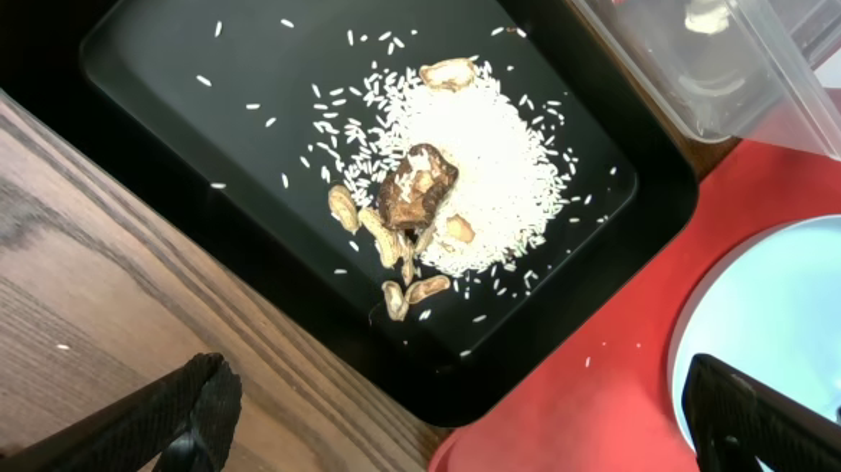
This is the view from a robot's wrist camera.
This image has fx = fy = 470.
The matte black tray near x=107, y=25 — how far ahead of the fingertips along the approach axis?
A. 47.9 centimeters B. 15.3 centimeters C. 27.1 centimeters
B. 15.3 centimeters
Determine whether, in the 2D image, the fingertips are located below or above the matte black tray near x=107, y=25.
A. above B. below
B. below
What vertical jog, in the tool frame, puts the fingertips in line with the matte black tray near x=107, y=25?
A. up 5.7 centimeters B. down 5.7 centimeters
A. up 5.7 centimeters
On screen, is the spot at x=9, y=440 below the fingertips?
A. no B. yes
B. yes
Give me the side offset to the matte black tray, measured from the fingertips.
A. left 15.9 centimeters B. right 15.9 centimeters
A. left 15.9 centimeters
